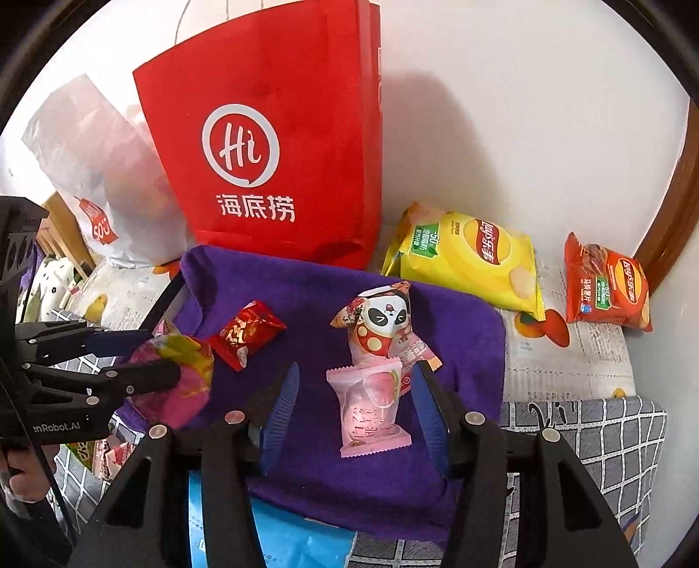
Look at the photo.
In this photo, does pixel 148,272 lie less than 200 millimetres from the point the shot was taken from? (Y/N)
N

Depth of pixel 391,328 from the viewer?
197 millimetres

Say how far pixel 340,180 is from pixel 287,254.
111 millimetres

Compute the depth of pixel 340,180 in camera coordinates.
198 millimetres

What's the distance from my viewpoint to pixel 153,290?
295 millimetres

